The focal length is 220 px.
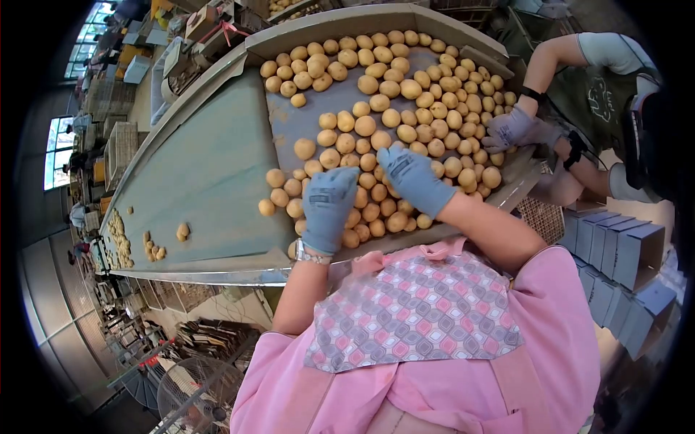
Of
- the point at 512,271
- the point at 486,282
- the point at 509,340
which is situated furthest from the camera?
the point at 512,271

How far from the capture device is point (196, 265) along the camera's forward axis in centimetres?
61.3

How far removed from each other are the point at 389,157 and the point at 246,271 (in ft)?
1.357

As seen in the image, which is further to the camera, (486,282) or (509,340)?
(486,282)

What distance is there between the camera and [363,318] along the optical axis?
0.243 metres

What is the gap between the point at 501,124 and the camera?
1.303 ft

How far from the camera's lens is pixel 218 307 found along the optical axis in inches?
82.78

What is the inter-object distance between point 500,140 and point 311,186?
0.443 metres

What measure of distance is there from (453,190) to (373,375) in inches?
11.84

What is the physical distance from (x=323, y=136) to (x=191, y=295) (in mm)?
1357

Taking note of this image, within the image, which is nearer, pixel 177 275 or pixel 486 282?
pixel 486 282

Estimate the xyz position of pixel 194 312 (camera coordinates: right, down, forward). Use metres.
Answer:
(-2.237, 1.275, 2.314)

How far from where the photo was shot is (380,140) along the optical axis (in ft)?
1.487

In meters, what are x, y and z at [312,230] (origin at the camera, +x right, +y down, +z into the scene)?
(-0.072, 0.016, 0.379)

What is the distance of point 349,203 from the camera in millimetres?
413

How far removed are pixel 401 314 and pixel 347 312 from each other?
0.068 meters

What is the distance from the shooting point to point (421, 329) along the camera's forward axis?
7.96 inches

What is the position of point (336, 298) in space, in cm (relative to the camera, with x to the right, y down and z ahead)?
(-2.5, 10.7, 29.7)

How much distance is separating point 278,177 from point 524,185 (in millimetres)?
574

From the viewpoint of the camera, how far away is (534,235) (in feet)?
0.915

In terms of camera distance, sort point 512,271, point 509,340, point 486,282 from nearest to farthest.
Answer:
point 509,340 → point 486,282 → point 512,271

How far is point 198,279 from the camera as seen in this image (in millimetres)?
569

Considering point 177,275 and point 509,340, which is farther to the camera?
point 177,275
